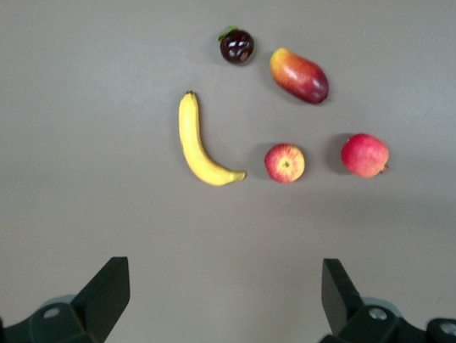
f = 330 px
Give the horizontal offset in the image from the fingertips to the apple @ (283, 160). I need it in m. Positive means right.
+0.075

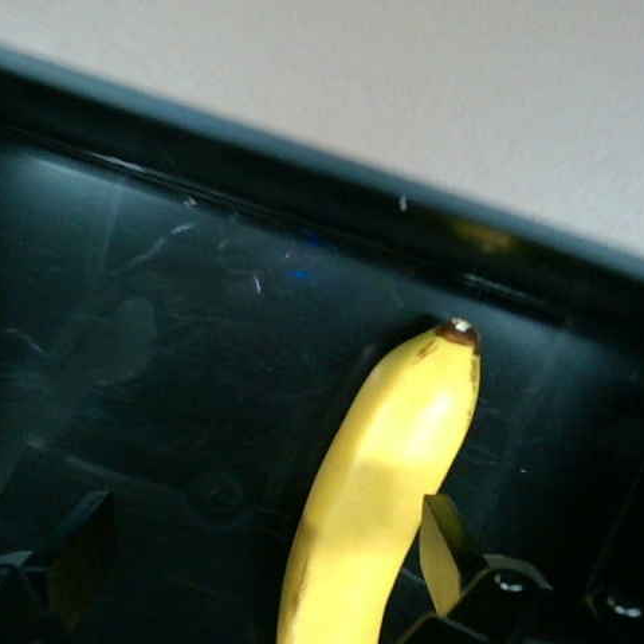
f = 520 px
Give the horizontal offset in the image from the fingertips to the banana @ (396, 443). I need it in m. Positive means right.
+0.038

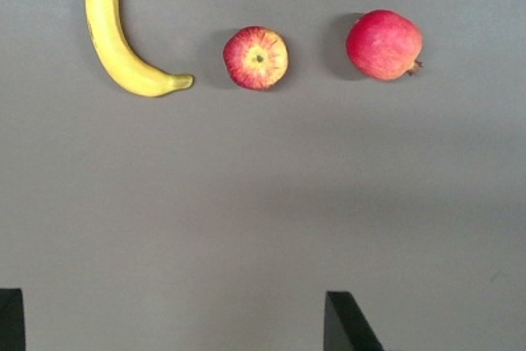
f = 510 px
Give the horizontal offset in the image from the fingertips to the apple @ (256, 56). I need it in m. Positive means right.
+0.064

